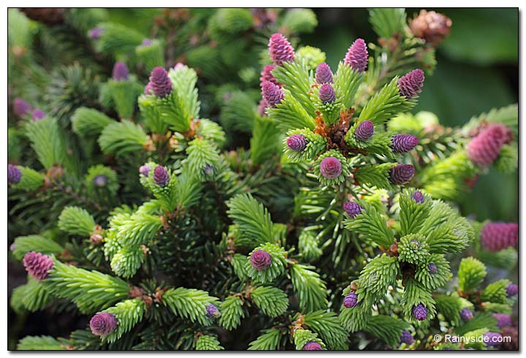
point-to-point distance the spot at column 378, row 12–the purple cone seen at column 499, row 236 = 7 inches
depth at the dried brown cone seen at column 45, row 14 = 24 inches
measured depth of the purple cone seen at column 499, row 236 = 21 inches
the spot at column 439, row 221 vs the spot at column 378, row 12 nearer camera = the spot at column 439, row 221
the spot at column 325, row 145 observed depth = 18 inches
